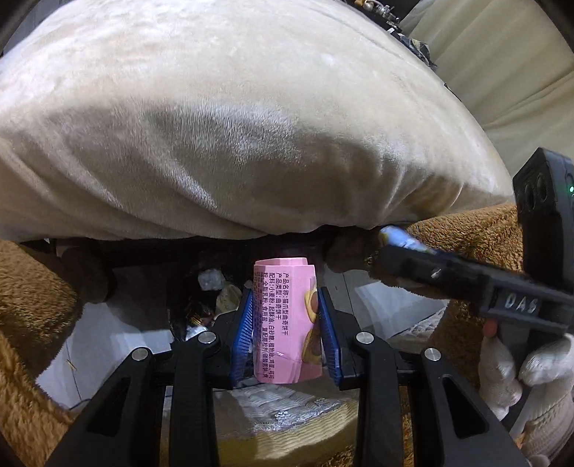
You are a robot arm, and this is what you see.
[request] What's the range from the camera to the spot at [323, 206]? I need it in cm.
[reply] 22.8cm
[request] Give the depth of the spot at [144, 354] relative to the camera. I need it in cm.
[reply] 6.1cm
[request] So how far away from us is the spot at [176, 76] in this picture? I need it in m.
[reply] 0.095m
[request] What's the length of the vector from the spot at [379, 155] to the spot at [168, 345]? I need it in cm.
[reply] 51.9cm
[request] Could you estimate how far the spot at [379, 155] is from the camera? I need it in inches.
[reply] 7.0in
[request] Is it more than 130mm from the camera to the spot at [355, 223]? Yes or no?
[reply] Yes
